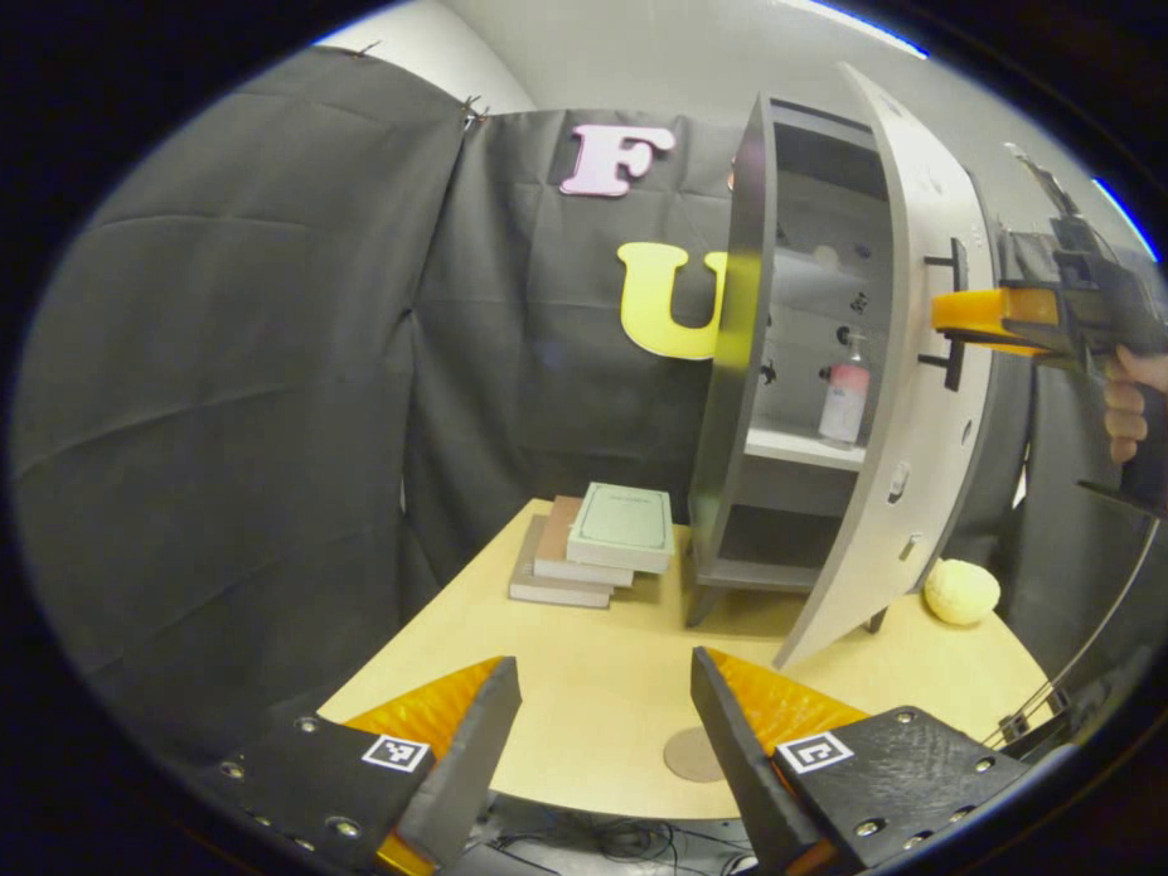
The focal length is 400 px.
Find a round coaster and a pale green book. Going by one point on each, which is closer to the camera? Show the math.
Round coaster: pixel (688, 754), depth ≈ 35.9 cm
Pale green book: pixel (621, 537), depth ≈ 69.1 cm
Compare the depths: 35.9 < 69.1
Closer to the camera: round coaster
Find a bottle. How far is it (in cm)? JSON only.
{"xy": [851, 373], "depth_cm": 52.0}
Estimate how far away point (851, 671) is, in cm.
48.5
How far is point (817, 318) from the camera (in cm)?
69.9
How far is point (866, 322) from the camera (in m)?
0.682
